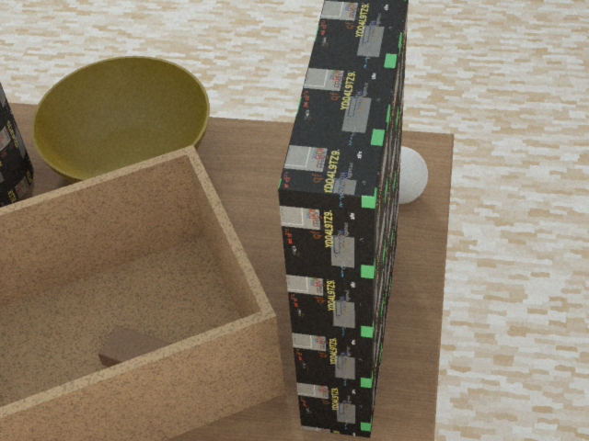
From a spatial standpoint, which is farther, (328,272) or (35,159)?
(35,159)

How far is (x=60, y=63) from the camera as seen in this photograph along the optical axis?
2.453 meters

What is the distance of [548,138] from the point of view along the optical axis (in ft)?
7.232

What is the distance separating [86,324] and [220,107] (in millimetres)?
1480

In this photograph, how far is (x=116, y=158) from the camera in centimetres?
102.0

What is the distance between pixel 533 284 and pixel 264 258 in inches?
45.06

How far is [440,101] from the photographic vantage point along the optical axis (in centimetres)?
229.7

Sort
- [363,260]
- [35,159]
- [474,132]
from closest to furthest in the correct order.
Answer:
[363,260] < [35,159] < [474,132]

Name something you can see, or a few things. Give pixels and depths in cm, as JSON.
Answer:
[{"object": "box", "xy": [344, 209], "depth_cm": 58.3}]

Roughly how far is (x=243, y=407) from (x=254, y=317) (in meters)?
0.119

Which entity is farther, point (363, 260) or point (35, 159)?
point (35, 159)

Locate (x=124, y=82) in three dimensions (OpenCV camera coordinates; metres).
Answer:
(-0.184, -0.150, 1.052)

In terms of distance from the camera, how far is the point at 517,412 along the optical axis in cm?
177.5

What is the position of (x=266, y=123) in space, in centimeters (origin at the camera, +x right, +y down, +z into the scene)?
(-3.0, -10.5, 104.7)

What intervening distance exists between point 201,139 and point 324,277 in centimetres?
36.2

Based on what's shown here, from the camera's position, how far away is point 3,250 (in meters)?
0.855

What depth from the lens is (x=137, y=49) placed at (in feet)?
8.115

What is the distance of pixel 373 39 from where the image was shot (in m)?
0.659
